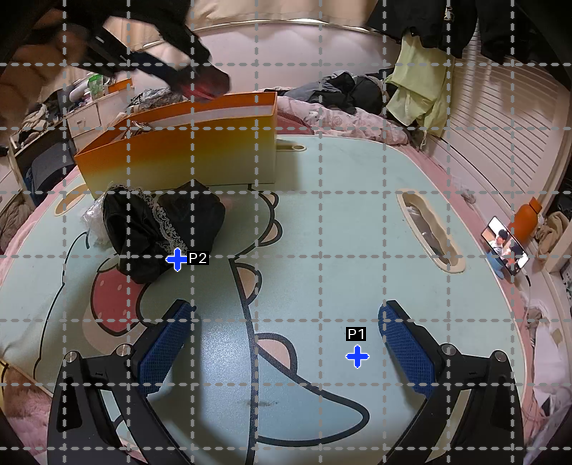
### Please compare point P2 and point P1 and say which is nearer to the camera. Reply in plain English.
Point P1 sits closer.

